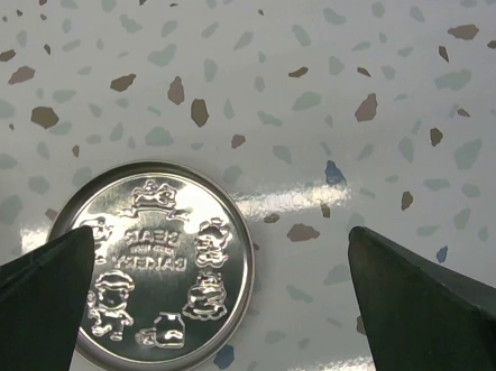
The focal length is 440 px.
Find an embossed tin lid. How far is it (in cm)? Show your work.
Location: (172, 284)
Opposite edges: (131, 164), (184, 370)
Size in the image = √((184 - 131)² + (370 - 164)²) = 213 px
Real size ≈ 13.9 cm
Depth = focal length × real size / size in the image = 440 × 13.9 / 213 = 28.7 cm
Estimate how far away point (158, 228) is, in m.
0.30
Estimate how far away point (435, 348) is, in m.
0.09
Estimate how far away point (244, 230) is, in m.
0.29
